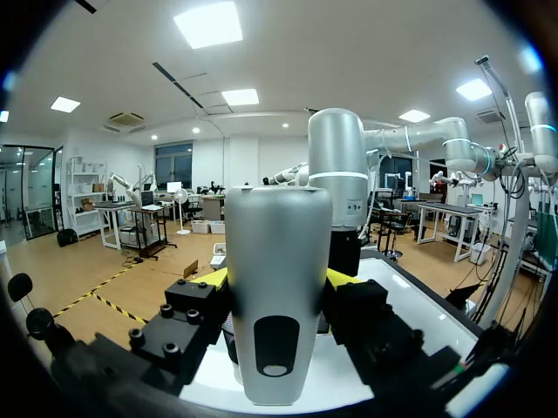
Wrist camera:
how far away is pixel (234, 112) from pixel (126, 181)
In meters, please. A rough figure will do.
About 2.6 metres.

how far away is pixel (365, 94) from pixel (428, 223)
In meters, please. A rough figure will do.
About 4.0 metres.

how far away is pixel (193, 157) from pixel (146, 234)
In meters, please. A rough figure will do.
About 3.2 metres.

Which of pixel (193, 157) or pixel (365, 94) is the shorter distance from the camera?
Pixel (365, 94).

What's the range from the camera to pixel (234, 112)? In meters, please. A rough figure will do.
About 3.6 metres.

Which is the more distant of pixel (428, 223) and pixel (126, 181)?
Pixel (428, 223).

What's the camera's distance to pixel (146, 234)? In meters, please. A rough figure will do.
About 2.5 metres.

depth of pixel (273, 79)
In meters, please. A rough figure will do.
About 2.3 metres.

